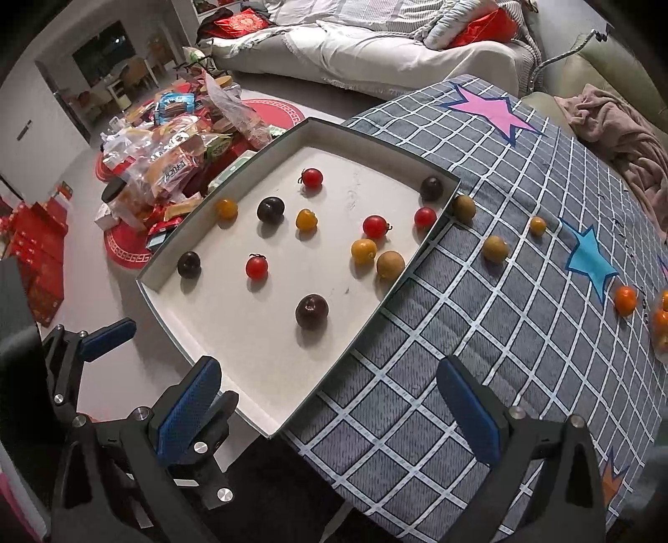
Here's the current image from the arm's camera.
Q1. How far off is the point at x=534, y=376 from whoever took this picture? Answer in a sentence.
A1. That's 168 mm.

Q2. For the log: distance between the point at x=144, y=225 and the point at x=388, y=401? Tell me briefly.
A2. Around 654 mm, point to point.

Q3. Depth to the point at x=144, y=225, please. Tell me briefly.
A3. 515 mm from the camera.

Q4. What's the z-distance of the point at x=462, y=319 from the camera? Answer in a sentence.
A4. That's 201 mm.

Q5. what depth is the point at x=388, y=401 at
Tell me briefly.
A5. Depth: 184 mm.

